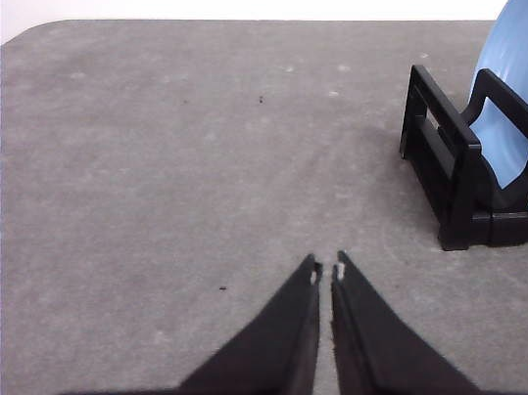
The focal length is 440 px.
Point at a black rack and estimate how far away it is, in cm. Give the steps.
Pixel: (480, 213)
Opposite edges: (507, 86), (518, 243)
Span in pixels = sqrt((518 - 507)^2 + (243 - 86)^2) = 157 px
Real span: about 10.5 cm
Distance = focal length * real span / span in pixels = 440 * 10.5 / 157 = 29.4 cm
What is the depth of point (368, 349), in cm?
7.8
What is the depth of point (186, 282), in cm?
26.1
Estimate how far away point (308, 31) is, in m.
0.649
